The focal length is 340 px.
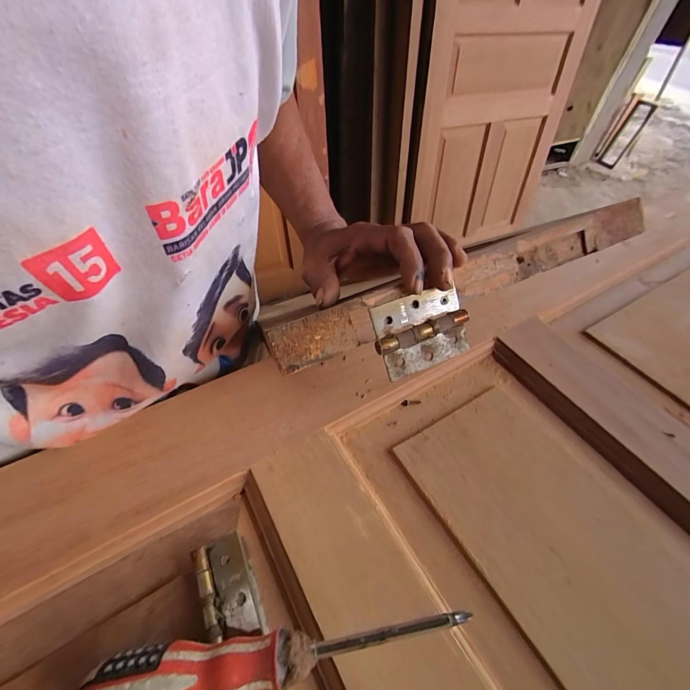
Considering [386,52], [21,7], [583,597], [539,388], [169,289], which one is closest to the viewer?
[21,7]

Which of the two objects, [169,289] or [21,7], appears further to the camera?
[169,289]

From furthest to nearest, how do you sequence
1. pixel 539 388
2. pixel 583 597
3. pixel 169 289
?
pixel 539 388 → pixel 583 597 → pixel 169 289

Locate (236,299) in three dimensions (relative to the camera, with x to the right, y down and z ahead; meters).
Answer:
(-0.101, -0.043, 0.317)

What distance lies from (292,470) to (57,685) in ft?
0.566

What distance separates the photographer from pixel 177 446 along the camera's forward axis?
0.919 ft

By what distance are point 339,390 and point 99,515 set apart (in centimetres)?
20.6

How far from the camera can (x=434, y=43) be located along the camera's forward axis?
3.941ft

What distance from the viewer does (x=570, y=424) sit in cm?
32.5

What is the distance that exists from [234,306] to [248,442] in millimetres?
124

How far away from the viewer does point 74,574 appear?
0.225 meters

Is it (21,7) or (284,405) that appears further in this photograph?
(284,405)

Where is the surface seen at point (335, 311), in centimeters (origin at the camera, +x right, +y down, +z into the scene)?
(-0.7, -2.4, 24.7)

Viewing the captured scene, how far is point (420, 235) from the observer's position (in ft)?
0.864

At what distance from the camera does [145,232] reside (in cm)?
17.7

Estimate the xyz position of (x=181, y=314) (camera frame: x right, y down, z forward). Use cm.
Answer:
(-10.8, -2.1, 22.4)

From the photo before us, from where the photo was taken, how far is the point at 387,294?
0.256 metres

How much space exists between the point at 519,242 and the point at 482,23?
1.507 m

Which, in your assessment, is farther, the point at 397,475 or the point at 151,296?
the point at 397,475

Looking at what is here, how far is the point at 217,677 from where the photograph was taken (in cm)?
17.2

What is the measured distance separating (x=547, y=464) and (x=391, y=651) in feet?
0.628

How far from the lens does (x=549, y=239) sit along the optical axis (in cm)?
29.4

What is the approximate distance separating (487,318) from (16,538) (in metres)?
0.461
